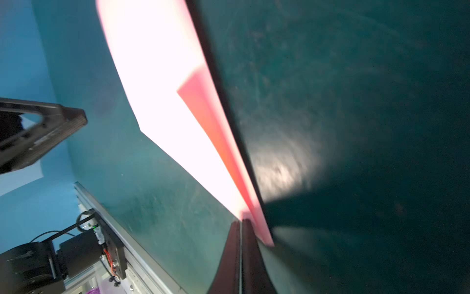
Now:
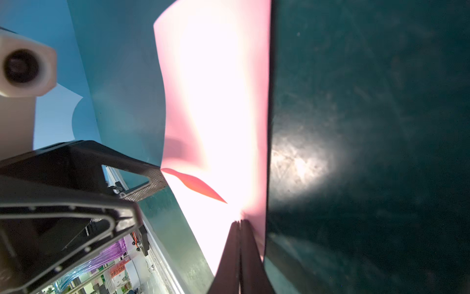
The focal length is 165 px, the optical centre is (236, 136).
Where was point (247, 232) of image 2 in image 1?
on the gripper
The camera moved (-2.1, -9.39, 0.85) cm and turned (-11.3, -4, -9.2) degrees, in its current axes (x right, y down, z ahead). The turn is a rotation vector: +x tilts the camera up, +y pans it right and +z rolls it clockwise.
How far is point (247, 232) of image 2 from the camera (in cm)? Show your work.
Match in image 1: it moves with the camera, so can't triangulate
Depth by eye ≈ 8.1 cm
